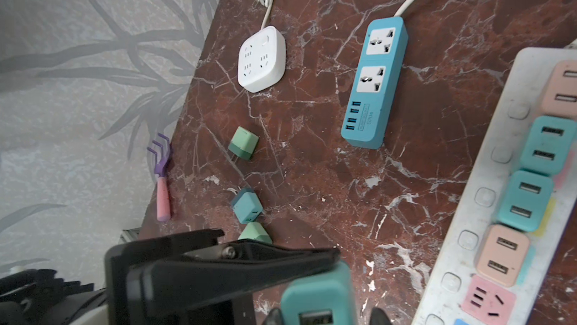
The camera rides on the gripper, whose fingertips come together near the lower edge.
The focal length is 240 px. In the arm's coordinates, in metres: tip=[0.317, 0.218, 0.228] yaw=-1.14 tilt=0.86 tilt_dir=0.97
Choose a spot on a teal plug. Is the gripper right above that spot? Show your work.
Teal plug: pixel (317, 303)
Spot straight below the gripper: (320, 319)
Offset right in the image ~ 0.005 m
Offset up in the image ~ 0.008 m
Image right, in the arm's axes = (cos(yaw), sin(yaw)) = (cos(-1.14), sin(-1.14)) = (0.418, -0.909)
Image up, in the arm's axes = (-sin(yaw), cos(yaw)) = (0.909, 0.418)
Move = offset right * image right + offset up * image up = 0.005 * (0.418, -0.909) + 0.008 * (0.909, 0.418) = (0.009, -0.001) m
New position = tip + move = (0.317, 0.218) + (0.009, -0.001) = (0.326, 0.217) m
Distance to move = sqrt(0.009**2 + (-0.001)**2) = 0.009 m
Lined up (within 0.02 m)? 0.009 < 0.02, so yes
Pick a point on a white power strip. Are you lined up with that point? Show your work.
White power strip: pixel (438, 312)
Spot straight below the gripper: (320, 319)
Offset right in the image ~ 0.019 m
Offset up in the image ~ -0.034 m (as if seen from straight overhead; perspective puts the point's pixel above the landing spot)
Image right, in the arm's axes = (cos(yaw), sin(yaw)) = (cos(-1.14), sin(-1.14)) = (0.418, -0.909)
Image up, in the arm's axes = (-sin(yaw), cos(yaw)) = (0.909, 0.418)
Move = offset right * image right + offset up * image up = 0.019 * (0.418, -0.909) + (-0.034) * (0.909, 0.418) = (-0.023, -0.031) m
New position = tip + move = (0.317, 0.218) + (-0.023, -0.031) = (0.294, 0.187) m
Distance to move = sqrt((-0.023)**2 + (-0.031)**2) = 0.039 m
Lined up (within 0.02 m)? 0.039 >= 0.02, so no
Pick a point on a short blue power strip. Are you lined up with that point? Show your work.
Short blue power strip: pixel (364, 123)
Spot straight below the gripper: (320, 319)
Offset right in the image ~ -0.045 m (as if seen from straight overhead; perspective puts the point's pixel right of the landing spot)
Offset up in the image ~ 0.168 m
Image right, in the arm's axes = (cos(yaw), sin(yaw)) = (cos(-1.14), sin(-1.14)) = (0.418, -0.909)
Image up, in the arm's axes = (-sin(yaw), cos(yaw)) = (0.909, 0.418)
Move = offset right * image right + offset up * image up = -0.045 * (0.418, -0.909) + 0.168 * (0.909, 0.418) = (0.134, 0.111) m
New position = tip + move = (0.317, 0.218) + (0.134, 0.111) = (0.451, 0.329) m
Distance to move = sqrt(0.134**2 + 0.111**2) = 0.174 m
Lined up (within 0.02 m)? 0.174 >= 0.02, so no
